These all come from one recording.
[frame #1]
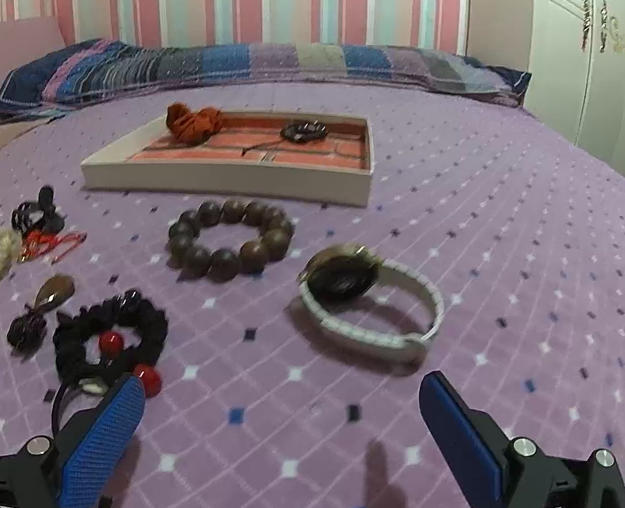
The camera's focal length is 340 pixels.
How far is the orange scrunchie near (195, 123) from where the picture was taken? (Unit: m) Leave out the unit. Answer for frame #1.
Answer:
0.444
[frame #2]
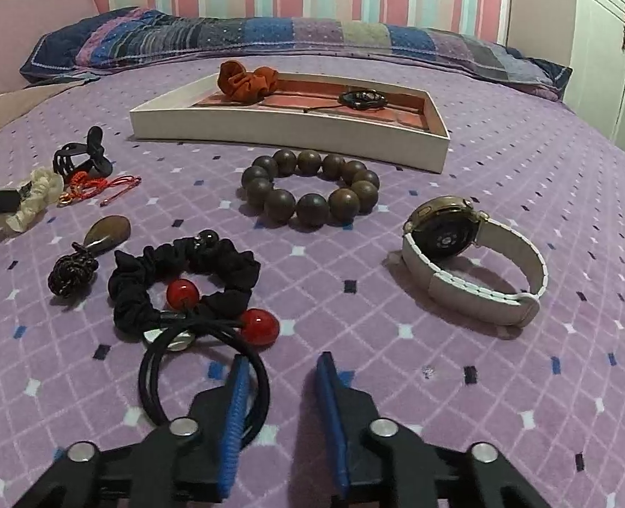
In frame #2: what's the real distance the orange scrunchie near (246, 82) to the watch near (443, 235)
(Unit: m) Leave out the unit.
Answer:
0.387
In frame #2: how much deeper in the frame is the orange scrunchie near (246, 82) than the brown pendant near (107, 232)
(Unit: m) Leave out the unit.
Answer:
0.261
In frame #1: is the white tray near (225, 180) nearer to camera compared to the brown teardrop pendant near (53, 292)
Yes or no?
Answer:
no
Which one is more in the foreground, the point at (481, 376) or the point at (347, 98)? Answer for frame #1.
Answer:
point at (481, 376)
